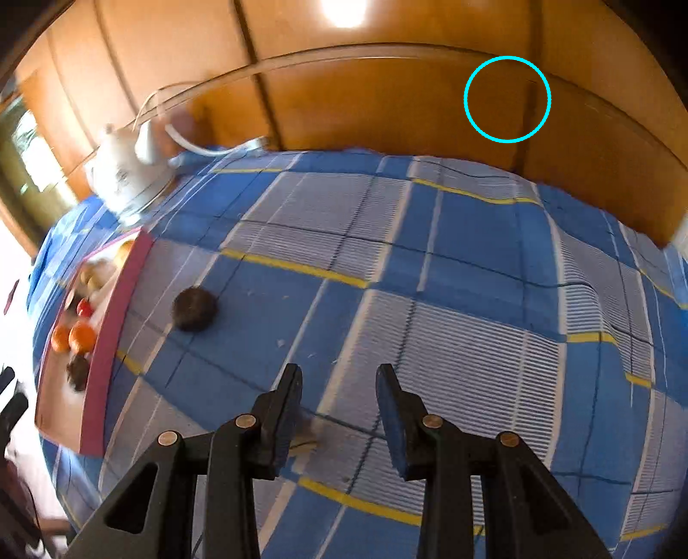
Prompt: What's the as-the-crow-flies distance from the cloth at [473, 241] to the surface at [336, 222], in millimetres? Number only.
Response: 139

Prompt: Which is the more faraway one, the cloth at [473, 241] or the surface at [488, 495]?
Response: cloth at [473, 241]

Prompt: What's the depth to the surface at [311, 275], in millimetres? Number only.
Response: 232

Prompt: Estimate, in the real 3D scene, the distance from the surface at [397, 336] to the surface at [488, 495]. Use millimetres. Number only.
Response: 140

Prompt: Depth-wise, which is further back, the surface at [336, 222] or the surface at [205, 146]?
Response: surface at [205, 146]

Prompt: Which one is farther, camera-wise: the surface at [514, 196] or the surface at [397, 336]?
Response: surface at [514, 196]

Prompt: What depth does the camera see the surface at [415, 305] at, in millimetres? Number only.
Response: 201

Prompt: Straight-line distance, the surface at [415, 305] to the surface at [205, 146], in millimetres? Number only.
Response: 536

